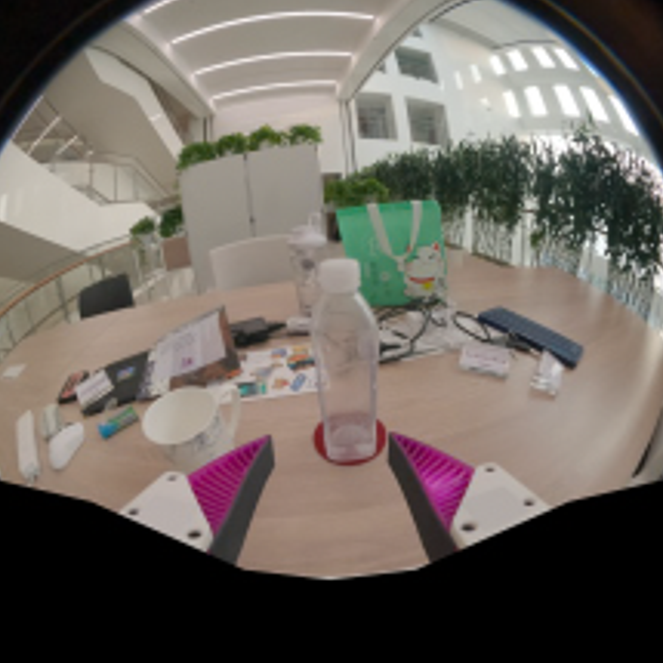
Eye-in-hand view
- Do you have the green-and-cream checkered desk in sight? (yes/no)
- no
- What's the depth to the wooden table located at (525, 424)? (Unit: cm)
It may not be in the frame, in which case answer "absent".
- ~27.9 cm
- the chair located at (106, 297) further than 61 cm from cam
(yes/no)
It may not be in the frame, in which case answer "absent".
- yes
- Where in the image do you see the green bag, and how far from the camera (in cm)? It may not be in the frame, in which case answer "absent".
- (390, 248), 59.3 cm
